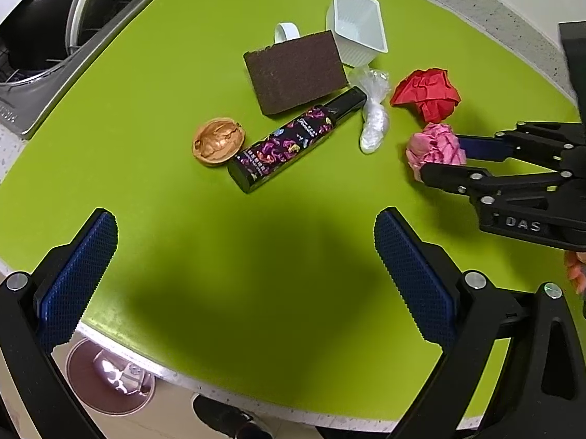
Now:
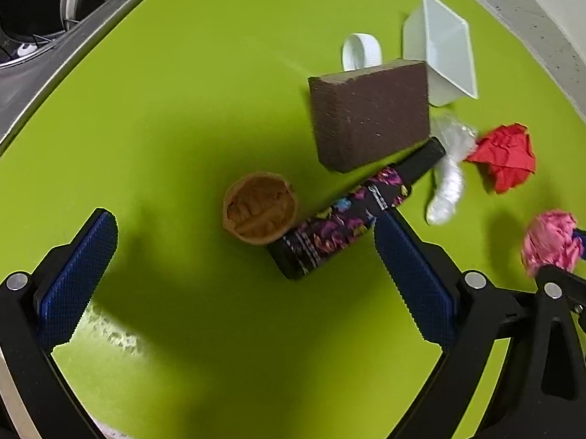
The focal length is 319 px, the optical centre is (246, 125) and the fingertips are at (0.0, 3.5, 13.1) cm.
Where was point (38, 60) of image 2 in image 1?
[52, 76]
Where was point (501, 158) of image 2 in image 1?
[422, 95]
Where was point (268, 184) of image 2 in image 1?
[223, 126]
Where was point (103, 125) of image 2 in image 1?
[105, 108]
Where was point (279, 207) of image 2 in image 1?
[232, 139]
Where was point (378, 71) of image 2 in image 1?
[289, 40]
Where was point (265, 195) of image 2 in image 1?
[221, 132]
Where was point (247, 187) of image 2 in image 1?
[208, 129]
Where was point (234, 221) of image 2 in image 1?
[200, 151]
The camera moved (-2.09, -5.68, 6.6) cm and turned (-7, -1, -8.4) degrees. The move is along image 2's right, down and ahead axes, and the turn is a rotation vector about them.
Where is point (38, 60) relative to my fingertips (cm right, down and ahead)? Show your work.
In image 1: (52, 76)
Lens distortion: too large to triangulate
Depth by eye ≈ 16.7 cm
Right of the camera ≈ -13.1 cm
Down from the camera ≈ -4.1 cm
From the fingertips = (right, down, depth) - fingertips = (-13.1, -4.1, 16.7) - (0.0, 3.5, 13.1) = (-13.1, -7.6, 3.6) cm
Between the fingers? no
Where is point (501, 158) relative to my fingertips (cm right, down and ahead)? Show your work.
In image 1: (422, 95)
Lens distortion: too large to triangulate
Depth by eye ≈ 17.1 cm
Right of the camera ≈ 18.1 cm
Down from the camera ≈ 2.4 cm
From the fingertips = (right, down, depth) - fingertips = (18.1, 2.4, 17.1) - (0.0, 3.5, 13.1) = (18.1, -1.1, 4.0) cm
Between the fingers? no
